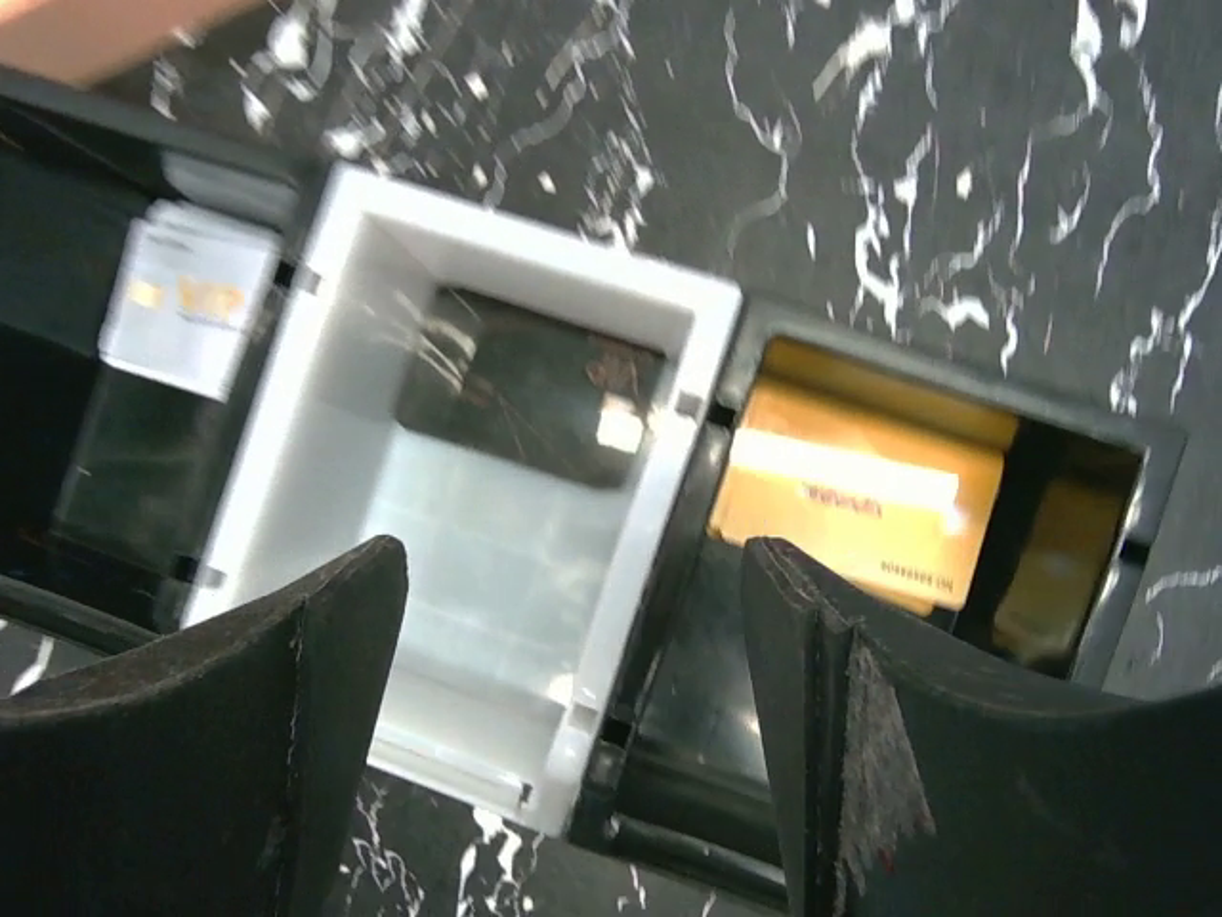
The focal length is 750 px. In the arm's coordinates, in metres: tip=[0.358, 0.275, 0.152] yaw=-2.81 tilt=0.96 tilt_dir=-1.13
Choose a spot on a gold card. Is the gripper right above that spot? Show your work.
Gold card: pixel (860, 488)
Spot straight below the gripper: (603, 543)
Error right in the picture: about 0.078 m
Error up in the picture: about 0.018 m
Picture right, in the arm's axes = (cos(yaw), sin(yaw)) = (cos(-2.81), sin(-2.81)) = (-0.946, -0.326)
Picture up, in the arm's axes = (-sin(yaw), cos(yaw)) = (0.326, -0.946)
Move = error right * picture right + error up * picture up = 0.078 * (-0.946, -0.326) + 0.018 * (0.326, -0.946) = (-0.068, -0.042) m
Target = tip + move = (0.358, 0.275) + (-0.068, -0.042) = (0.290, 0.233) m
Distance to move = sqrt((-0.068)^2 + (-0.042)^2) = 0.080 m
Lined up (within 0.02 m)? 0.080 >= 0.02, so no
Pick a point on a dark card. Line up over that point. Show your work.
Dark card: pixel (526, 383)
Spot straight below the gripper: (603, 543)
Error right in the picture: about -0.039 m
Error up in the picture: about 0.057 m
Picture right, in the arm's axes = (cos(yaw), sin(yaw)) = (cos(-2.81), sin(-2.81)) = (-0.946, -0.326)
Picture up, in the arm's axes = (-sin(yaw), cos(yaw)) = (0.326, -0.946)
Move = error right * picture right + error up * picture up = -0.039 * (-0.946, -0.326) + 0.057 * (0.326, -0.946) = (0.055, -0.041) m
Target = tip + move = (0.358, 0.275) + (0.055, -0.041) = (0.413, 0.234) m
Distance to move = sqrt(0.055^2 + (-0.041)^2) = 0.069 m
Lined up already (within 0.02 m)? 0.069 >= 0.02, so no
